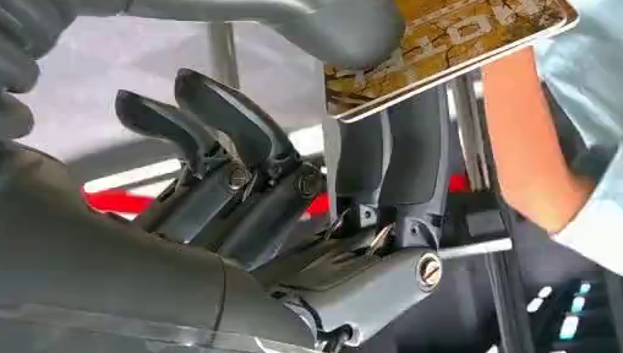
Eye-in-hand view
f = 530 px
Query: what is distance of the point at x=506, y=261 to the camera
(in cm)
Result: 310.9
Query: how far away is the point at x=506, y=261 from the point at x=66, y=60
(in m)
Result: 2.515
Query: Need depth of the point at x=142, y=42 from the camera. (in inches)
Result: 86.3
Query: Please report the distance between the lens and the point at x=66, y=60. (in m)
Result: 2.271
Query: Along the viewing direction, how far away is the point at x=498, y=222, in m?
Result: 1.043
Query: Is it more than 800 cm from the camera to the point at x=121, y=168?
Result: No
